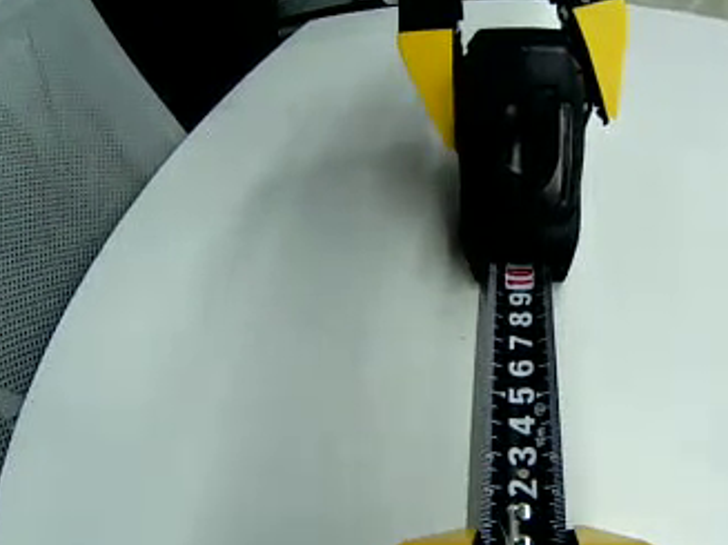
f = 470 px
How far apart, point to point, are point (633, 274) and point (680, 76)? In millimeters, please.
234mm.
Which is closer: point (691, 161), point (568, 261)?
Point (568, 261).
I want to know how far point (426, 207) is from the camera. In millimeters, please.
226mm.
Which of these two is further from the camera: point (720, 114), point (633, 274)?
Point (720, 114).
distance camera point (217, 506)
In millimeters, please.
149mm.
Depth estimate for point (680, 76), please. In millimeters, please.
286mm.
